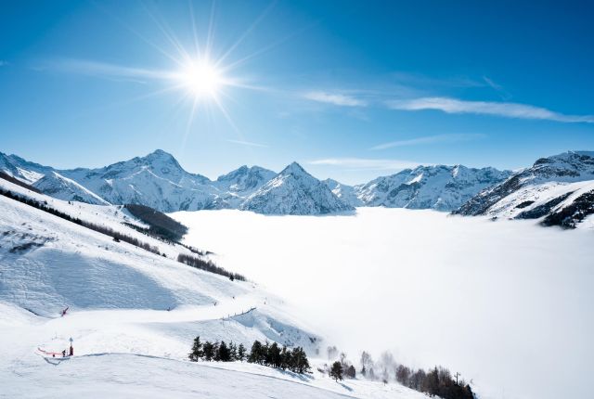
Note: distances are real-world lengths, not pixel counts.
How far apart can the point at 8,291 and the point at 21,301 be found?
143 inches

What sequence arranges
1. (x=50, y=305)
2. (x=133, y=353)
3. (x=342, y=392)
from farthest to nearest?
(x=50, y=305), (x=342, y=392), (x=133, y=353)

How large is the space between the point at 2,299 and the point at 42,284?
32.4 feet

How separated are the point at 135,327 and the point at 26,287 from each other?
26.9 metres

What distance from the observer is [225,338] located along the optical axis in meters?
74.3

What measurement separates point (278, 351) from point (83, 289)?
166 feet

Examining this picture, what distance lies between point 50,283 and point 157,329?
1116 inches

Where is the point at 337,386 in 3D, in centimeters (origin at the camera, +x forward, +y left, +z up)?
(3394, -452, -2093)

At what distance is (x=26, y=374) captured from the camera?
18.3 metres

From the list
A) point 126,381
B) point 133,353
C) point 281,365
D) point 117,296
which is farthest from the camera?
point 117,296

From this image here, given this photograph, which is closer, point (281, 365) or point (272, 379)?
point (272, 379)

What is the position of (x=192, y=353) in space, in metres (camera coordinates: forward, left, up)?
(37.75, 13.00, -19.23)

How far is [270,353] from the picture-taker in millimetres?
48688

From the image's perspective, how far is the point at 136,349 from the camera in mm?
36094

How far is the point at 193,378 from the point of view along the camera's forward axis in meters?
20.0

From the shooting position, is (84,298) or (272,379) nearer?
(272,379)

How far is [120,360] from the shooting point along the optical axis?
20.9 m

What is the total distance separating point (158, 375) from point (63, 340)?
2040 centimetres

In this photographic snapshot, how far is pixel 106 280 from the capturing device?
76.9m

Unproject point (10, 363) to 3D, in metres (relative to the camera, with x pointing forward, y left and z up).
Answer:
(20.23, 19.10, -10.93)

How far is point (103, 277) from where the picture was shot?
77.3 meters

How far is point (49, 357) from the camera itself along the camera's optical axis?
2072 cm

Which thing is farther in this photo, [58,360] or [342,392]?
[342,392]
